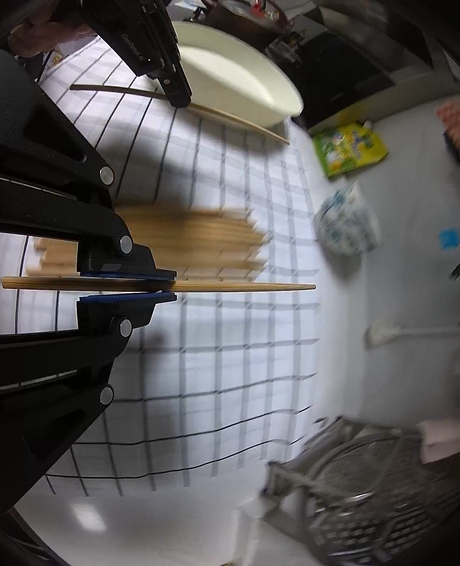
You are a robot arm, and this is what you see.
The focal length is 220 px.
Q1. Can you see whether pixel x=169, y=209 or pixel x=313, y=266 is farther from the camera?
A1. pixel x=313, y=266

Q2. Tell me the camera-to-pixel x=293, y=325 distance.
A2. 0.272m

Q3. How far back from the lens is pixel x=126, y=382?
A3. 0.164m

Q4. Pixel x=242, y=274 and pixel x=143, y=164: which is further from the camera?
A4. pixel x=242, y=274

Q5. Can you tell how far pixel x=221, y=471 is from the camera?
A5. 0.194m

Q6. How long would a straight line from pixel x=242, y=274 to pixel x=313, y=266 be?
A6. 0.116m

